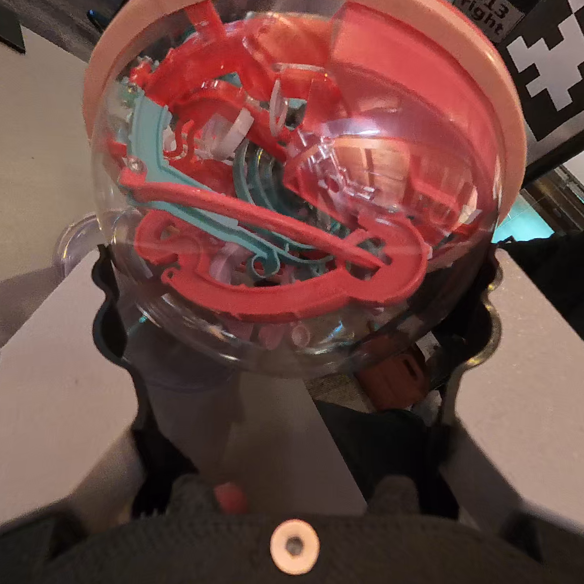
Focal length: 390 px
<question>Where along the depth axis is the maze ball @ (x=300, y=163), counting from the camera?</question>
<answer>About 9.9 cm</answer>
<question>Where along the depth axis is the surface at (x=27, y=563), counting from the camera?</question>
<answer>About 5.3 cm</answer>
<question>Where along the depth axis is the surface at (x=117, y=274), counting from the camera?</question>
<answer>About 12.9 cm</answer>
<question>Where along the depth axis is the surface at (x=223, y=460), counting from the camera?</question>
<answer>About 17.9 cm</answer>
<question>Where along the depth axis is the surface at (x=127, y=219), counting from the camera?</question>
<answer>About 11.2 cm</answer>
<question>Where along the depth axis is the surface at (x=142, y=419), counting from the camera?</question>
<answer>About 7.1 cm</answer>
